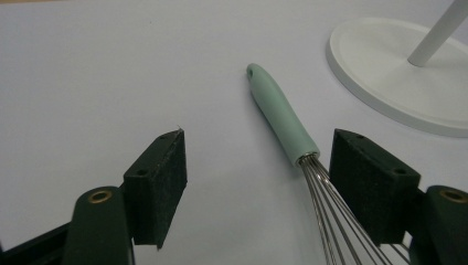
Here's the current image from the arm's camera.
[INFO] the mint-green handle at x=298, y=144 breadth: 2 centimetres
